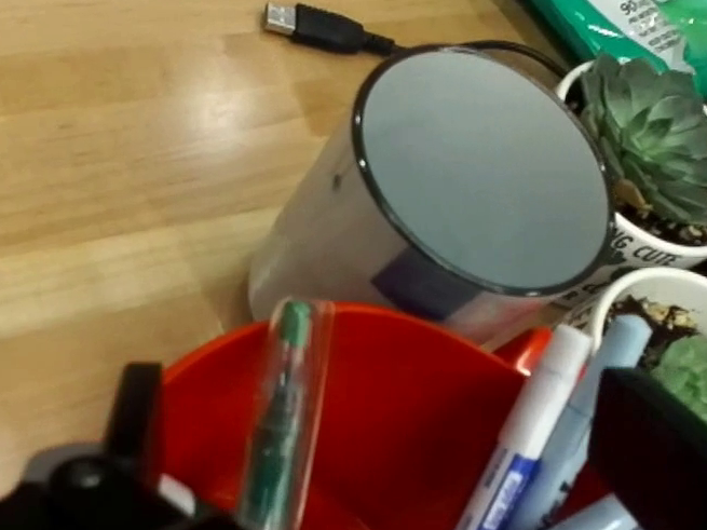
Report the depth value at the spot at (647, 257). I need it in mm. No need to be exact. Its depth is about 288 millimetres.
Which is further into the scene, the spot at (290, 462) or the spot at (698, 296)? The spot at (698, 296) is further.
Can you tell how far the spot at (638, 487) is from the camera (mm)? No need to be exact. It's 151 millimetres away.
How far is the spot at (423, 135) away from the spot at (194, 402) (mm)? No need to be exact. Around 87 millimetres.
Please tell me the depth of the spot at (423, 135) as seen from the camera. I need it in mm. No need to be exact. The camera is 202 millimetres from the spot at (423, 135).
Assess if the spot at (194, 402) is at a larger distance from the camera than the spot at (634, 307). No.
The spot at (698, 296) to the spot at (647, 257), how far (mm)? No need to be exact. My estimate is 21 millimetres.
